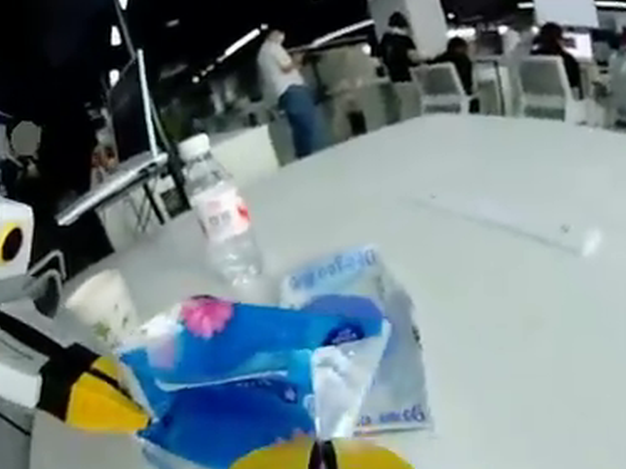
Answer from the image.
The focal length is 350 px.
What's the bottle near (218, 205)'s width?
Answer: 5.3 centimetres
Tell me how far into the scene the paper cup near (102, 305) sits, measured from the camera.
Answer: 32.3 centimetres
